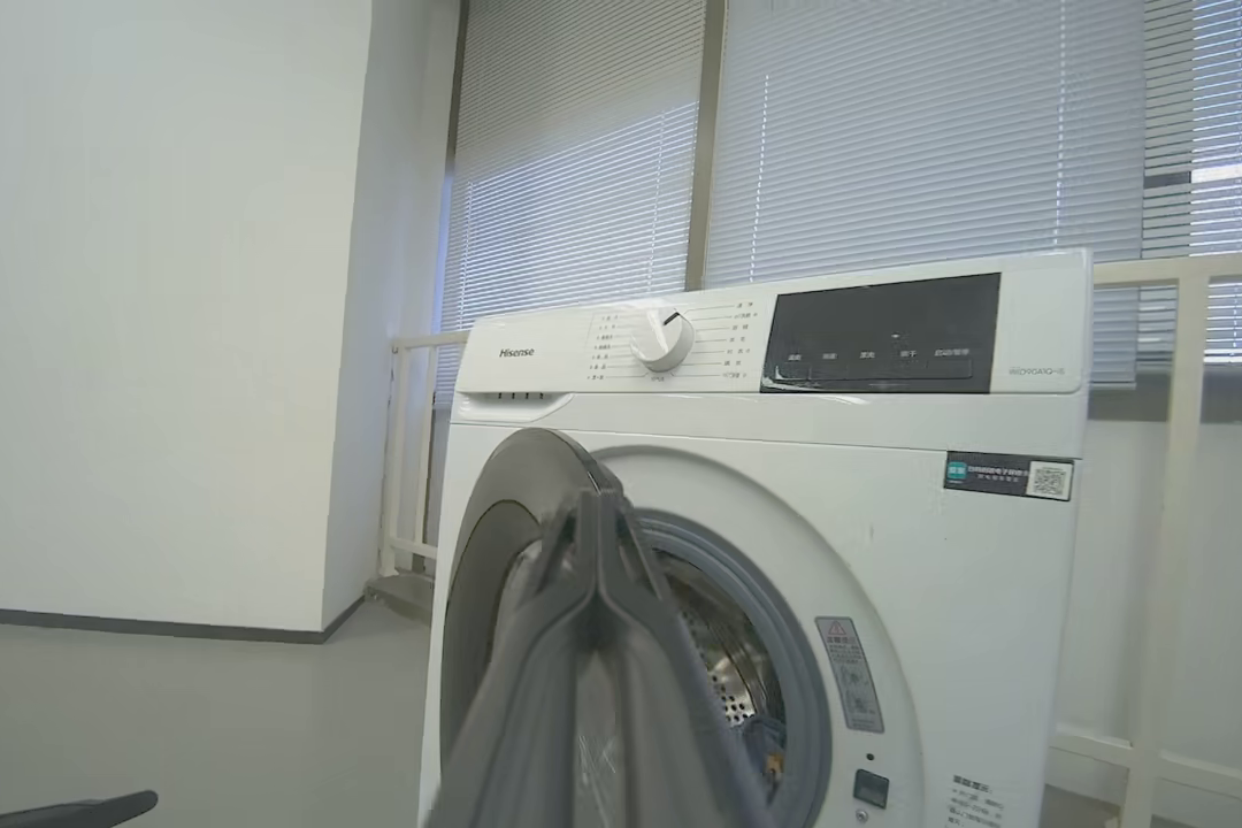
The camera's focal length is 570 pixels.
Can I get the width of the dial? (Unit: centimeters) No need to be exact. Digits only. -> 5
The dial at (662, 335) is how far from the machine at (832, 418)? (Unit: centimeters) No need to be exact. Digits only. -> 16
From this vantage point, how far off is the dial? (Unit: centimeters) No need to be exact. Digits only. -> 49
